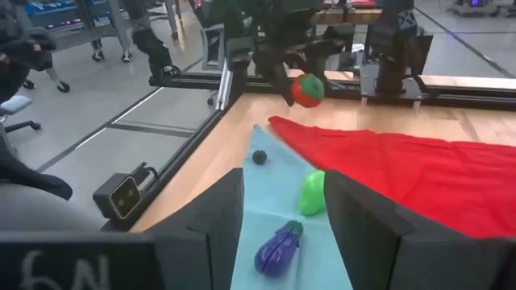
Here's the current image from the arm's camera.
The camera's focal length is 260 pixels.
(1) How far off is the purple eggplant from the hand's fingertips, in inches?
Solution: 7.1 inches away.
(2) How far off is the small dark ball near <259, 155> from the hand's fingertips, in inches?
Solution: 12.7 inches away.
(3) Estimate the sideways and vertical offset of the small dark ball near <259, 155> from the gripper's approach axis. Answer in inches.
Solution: Move the gripper 0.4 inches to the left and 4.5 inches down.
